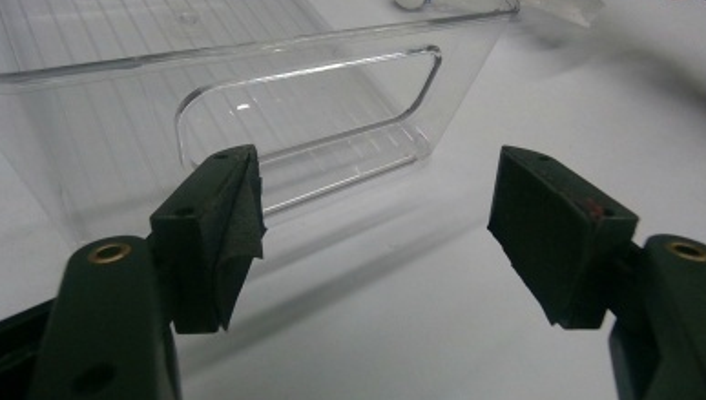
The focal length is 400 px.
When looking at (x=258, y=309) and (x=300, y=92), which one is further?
(x=300, y=92)

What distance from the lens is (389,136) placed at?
0.20 meters

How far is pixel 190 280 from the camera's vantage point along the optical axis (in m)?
0.07

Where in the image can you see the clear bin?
[247,99]

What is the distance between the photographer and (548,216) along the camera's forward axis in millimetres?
83

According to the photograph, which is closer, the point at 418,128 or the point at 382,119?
the point at 418,128

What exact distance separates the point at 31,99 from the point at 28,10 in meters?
0.17

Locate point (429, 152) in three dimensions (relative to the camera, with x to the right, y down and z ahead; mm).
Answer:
(39, -24, 199)

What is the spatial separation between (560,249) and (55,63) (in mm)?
212

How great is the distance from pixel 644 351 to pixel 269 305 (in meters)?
0.11

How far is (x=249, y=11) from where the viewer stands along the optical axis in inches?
9.15

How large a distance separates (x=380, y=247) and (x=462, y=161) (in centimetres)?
7.3

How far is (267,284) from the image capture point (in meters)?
0.14

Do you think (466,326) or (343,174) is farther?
(343,174)

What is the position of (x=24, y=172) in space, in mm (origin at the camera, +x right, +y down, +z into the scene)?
(-74, -6, 90)

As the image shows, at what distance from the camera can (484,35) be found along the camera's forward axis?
0.14m

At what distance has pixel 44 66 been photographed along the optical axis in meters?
0.17

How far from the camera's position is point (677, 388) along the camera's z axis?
0.172 feet
